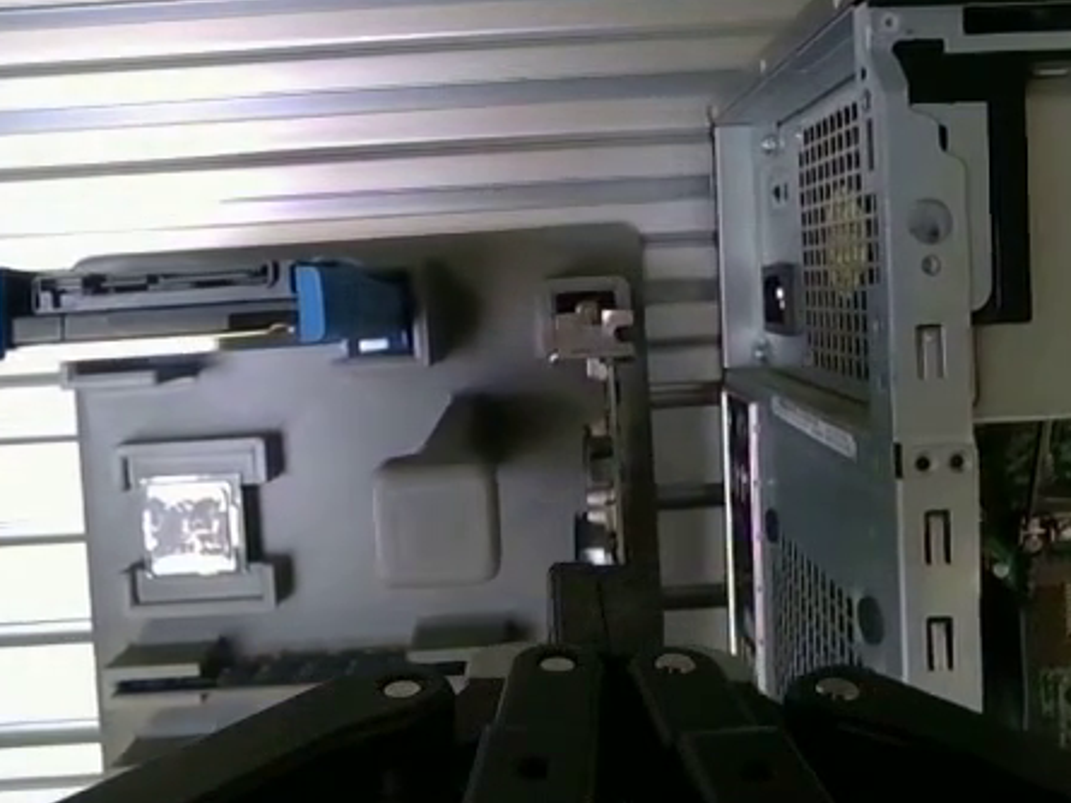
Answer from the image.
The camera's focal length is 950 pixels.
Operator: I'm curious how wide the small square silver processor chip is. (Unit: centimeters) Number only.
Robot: 3.6
